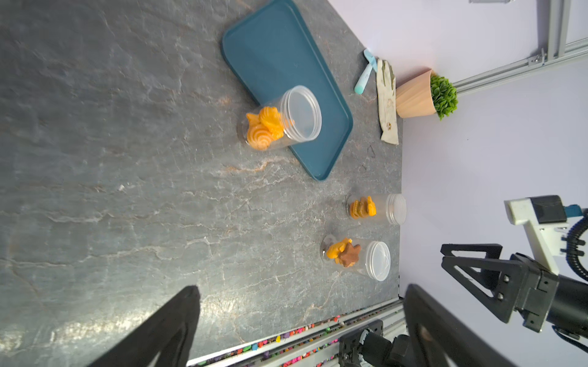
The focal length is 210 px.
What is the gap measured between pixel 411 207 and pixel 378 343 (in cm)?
45.3

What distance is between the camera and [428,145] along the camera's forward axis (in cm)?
77.0

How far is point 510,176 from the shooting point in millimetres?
604

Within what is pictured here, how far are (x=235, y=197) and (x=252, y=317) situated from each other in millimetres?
182

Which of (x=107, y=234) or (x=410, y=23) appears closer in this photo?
(x=107, y=234)

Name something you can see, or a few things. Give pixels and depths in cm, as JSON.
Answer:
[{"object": "brown star", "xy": [350, 255], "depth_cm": 40.2}]

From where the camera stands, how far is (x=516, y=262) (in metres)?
0.221

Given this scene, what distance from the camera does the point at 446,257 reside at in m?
0.262

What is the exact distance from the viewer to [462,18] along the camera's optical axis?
1.727 ft

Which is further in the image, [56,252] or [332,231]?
[332,231]

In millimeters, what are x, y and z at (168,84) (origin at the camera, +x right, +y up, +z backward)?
(-164, 117, -265)

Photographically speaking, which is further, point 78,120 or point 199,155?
point 199,155

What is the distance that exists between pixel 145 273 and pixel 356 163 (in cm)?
48.6

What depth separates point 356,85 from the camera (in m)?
0.576

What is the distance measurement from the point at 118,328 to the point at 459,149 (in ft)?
3.029

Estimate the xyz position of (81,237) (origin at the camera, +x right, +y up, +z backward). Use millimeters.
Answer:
(-215, -53, -207)

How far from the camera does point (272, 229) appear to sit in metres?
0.360

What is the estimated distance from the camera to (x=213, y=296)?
0.947 feet
